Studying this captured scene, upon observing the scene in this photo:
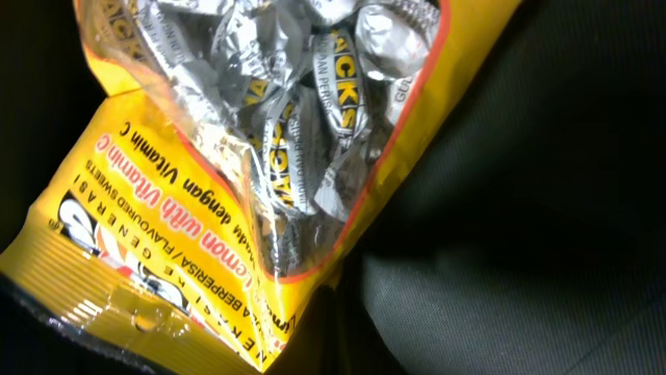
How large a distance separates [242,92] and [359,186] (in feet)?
0.117

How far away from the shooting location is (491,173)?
8.9 cm

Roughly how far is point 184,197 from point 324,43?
5.5 centimetres

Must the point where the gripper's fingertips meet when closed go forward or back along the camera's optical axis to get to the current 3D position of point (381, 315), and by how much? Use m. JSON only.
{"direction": "forward", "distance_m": 0.021}

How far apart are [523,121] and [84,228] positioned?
125 millimetres

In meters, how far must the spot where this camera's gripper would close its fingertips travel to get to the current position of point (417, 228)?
0.035

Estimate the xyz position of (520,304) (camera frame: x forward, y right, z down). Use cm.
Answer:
(9.8, 5.6, 3.5)

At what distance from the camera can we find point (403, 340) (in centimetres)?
11.6

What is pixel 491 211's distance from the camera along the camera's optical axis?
0.303ft

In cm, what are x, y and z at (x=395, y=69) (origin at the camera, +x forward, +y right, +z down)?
(7.6, 1.5, -2.6)

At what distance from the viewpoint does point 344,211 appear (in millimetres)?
82

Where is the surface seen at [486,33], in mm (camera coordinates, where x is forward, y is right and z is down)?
(77, 36, -35)

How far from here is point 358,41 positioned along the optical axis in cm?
7.6

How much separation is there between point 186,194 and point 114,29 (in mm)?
47

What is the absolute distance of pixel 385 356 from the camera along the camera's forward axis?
0.203 ft

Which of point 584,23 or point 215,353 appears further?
point 215,353

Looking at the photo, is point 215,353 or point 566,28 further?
point 215,353

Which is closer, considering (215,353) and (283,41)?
(283,41)

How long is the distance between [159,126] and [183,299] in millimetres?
50

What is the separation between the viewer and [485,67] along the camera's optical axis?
0.082 meters

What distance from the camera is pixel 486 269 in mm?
98

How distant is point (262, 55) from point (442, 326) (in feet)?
0.319

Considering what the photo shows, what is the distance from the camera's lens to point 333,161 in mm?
80

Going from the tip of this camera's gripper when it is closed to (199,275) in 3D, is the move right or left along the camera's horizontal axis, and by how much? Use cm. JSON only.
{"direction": "left", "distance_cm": 3.7}

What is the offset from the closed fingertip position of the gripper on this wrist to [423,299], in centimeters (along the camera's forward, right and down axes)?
(1.3, 3.0, 0.2)
